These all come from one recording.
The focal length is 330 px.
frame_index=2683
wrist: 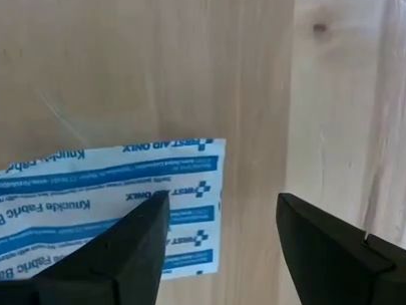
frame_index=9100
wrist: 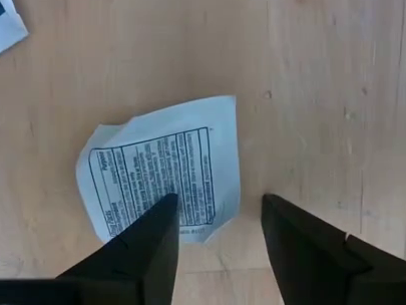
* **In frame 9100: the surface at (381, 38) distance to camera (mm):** 83
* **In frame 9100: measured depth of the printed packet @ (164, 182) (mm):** 99
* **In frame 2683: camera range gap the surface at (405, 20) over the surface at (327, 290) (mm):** 26
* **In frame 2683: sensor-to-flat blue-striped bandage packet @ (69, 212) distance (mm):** 99
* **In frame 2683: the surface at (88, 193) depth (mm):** 98
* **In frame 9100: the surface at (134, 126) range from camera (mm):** 94
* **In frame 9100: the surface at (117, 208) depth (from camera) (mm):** 102
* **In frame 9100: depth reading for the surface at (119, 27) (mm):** 85
